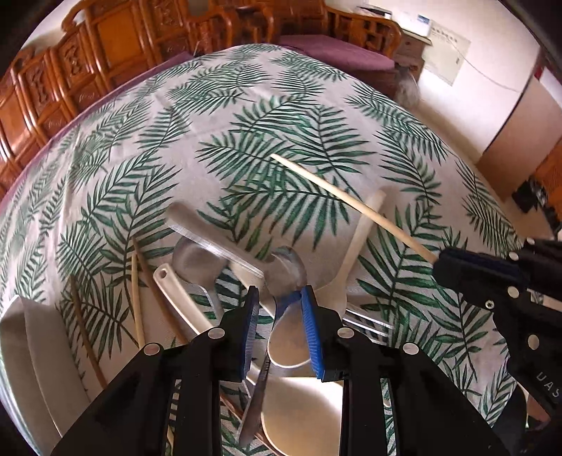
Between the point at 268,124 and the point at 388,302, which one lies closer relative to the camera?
the point at 388,302

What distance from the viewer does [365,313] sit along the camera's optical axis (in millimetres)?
133

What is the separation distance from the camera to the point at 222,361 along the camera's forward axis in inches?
2.61

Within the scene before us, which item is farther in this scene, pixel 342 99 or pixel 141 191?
pixel 342 99

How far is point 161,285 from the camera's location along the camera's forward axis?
0.125m

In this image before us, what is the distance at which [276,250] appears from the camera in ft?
0.487

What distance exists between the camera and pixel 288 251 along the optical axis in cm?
14.7

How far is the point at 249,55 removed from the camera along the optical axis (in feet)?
1.094

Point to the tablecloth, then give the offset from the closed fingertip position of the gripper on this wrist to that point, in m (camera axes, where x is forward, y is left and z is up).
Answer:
[246,115], offset (0.092, 0.040, 0.180)

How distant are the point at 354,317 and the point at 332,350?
6.9 centimetres

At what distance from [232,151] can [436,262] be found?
19.2cm

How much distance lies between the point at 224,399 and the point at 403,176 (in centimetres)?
24.3

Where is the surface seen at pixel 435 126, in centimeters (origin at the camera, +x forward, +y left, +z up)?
(112.8, -113.8, 83.3)

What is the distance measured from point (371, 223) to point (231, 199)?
0.375ft

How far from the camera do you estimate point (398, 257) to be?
0.495ft

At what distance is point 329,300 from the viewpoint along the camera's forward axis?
4.98 inches

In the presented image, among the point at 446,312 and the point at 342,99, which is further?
the point at 342,99

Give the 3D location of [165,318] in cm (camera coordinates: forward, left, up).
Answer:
(12.9, 8.0, -5.6)
